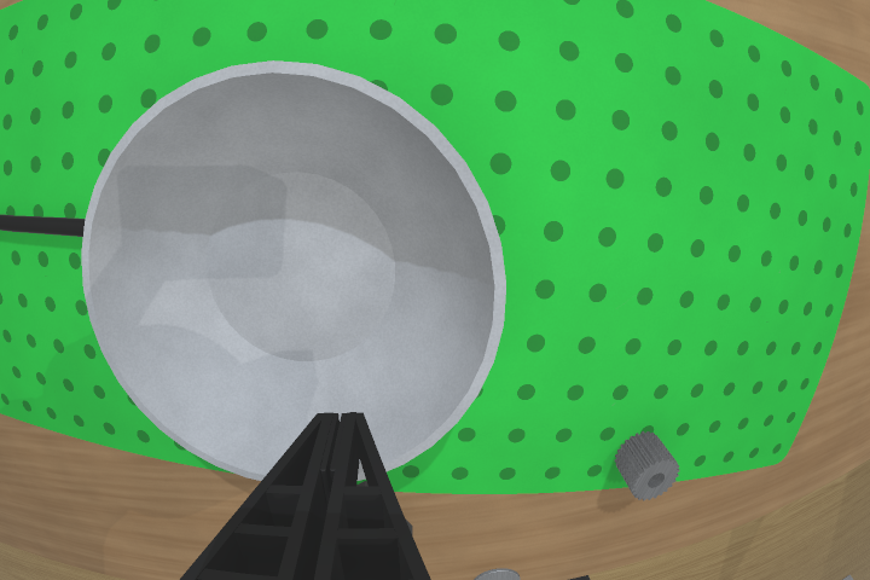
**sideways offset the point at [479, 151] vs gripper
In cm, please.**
3.8 right

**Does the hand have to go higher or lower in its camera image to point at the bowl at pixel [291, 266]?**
up

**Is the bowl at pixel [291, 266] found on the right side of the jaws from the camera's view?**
No

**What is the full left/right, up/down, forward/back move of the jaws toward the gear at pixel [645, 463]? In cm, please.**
11.0 right, 5.2 down, 4.4 forward

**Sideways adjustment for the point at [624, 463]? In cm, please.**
10.7 right

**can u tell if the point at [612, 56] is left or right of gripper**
right

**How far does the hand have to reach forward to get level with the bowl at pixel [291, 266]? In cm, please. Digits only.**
5.7

